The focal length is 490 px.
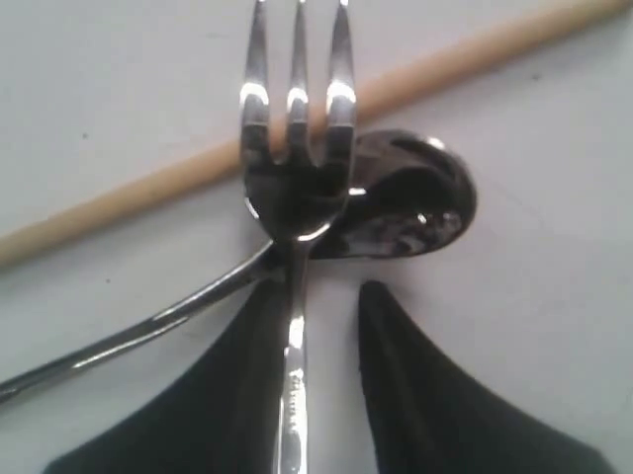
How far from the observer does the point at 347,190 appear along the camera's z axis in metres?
0.111

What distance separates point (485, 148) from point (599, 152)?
28mm

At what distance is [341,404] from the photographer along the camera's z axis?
0.139 m

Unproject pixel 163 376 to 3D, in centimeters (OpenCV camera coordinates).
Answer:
(-4.1, 4.3, 13.3)

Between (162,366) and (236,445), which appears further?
(162,366)

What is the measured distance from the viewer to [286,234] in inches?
4.45

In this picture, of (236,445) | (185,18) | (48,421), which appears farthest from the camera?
(48,421)

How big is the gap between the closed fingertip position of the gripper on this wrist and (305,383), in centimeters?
2.0

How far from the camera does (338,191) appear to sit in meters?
0.111

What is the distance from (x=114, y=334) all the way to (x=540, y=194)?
0.384 ft

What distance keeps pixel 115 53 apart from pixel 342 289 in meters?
0.080

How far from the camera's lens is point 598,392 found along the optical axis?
0.140 meters

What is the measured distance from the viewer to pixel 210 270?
0.414 ft

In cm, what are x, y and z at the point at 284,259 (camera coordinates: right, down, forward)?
(-0.8, 1.0, 12.0)

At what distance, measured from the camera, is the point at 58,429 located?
0.453 ft

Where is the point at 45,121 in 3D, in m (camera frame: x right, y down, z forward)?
(-0.065, -0.023, 0.119)

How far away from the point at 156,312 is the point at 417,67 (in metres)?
0.091

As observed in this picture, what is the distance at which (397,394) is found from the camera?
83 millimetres

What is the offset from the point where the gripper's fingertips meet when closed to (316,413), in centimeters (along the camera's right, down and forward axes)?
(0.1, 2.4, 1.9)

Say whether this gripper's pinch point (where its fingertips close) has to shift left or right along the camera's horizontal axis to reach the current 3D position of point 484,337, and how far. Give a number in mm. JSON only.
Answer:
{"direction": "right", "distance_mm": 47}

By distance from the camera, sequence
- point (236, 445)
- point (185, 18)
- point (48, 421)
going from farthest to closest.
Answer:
point (48, 421) > point (185, 18) > point (236, 445)

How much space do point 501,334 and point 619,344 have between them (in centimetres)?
3.3

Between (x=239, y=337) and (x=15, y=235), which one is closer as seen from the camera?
(x=239, y=337)

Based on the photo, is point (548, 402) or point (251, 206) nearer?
point (251, 206)

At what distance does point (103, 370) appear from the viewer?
5.26 inches

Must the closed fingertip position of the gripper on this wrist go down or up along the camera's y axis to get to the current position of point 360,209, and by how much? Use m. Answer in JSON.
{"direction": "up", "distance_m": 0.034}
